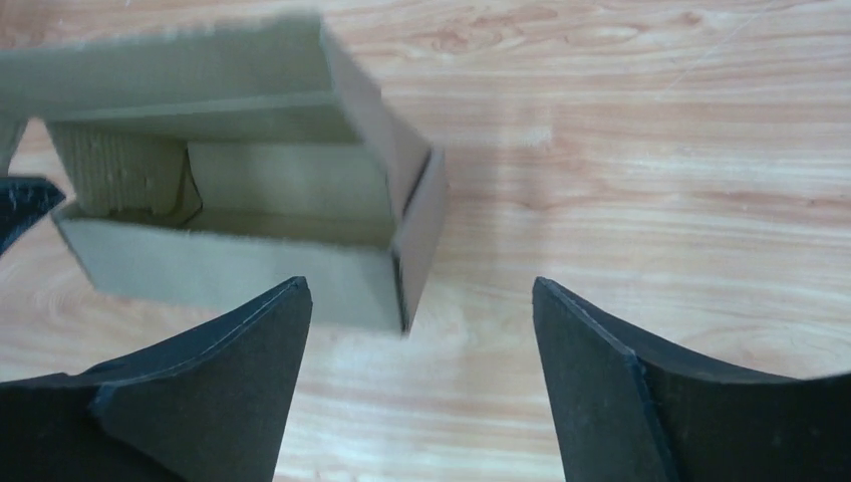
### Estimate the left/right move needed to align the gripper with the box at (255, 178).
About 10.2cm left.

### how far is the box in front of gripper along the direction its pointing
12.5cm in the pointing direction.

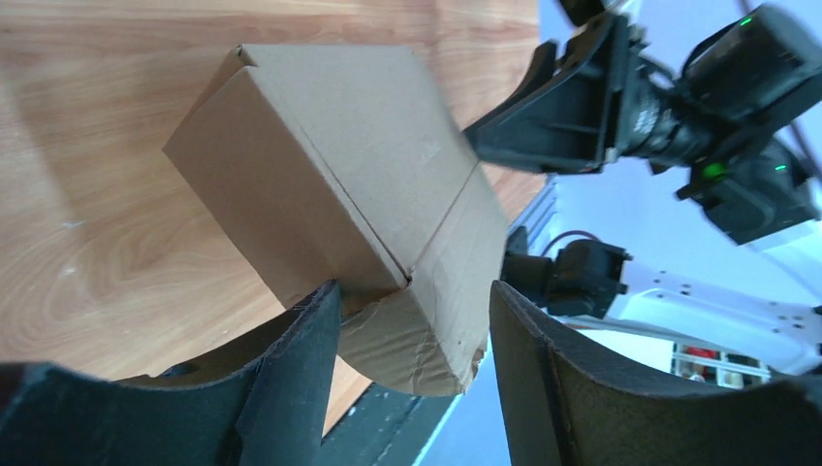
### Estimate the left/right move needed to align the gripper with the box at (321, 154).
About 2.9cm left.

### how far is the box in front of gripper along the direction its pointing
2.2cm in the pointing direction.

